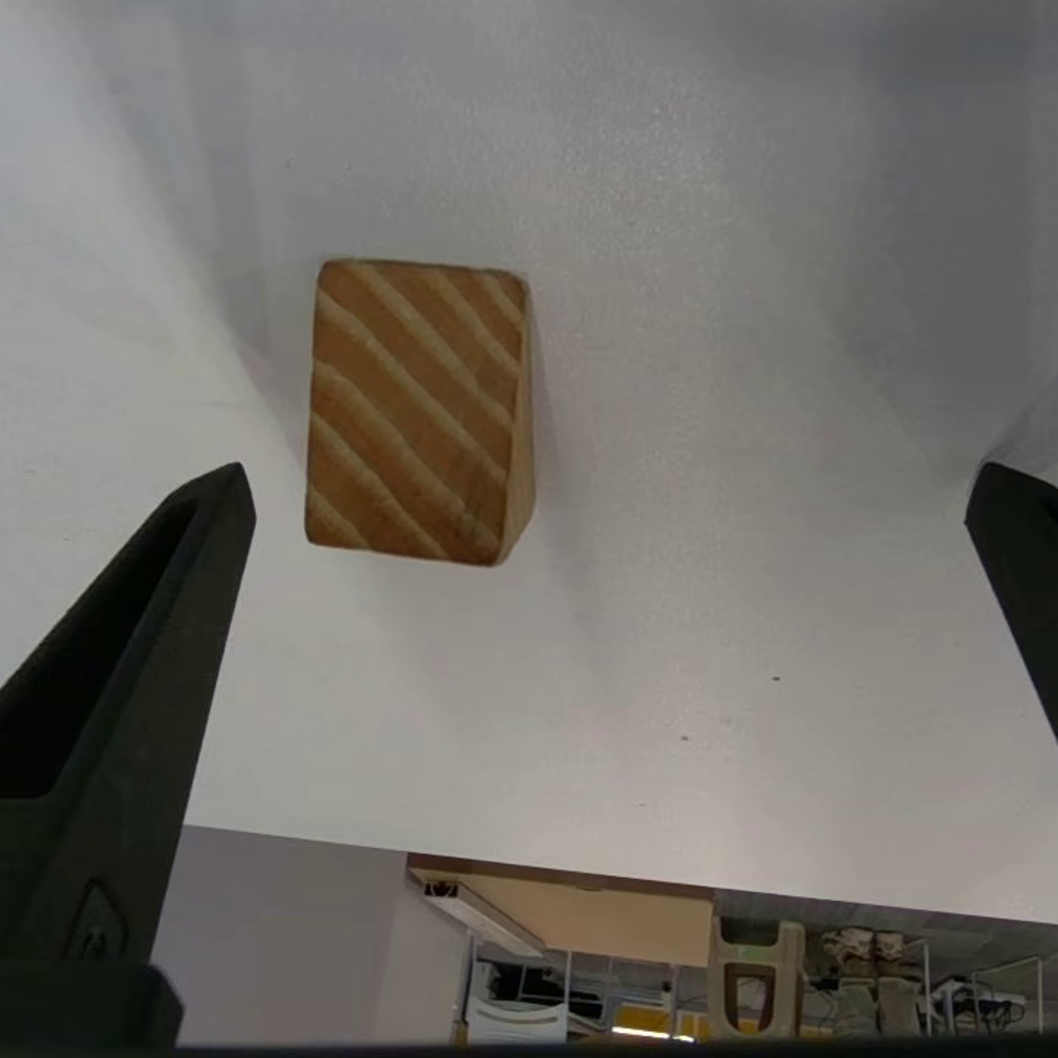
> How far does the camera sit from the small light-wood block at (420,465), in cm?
The depth is 11.6 cm.
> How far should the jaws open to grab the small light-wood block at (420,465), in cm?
The small light-wood block at (420,465): about 2.7 cm.
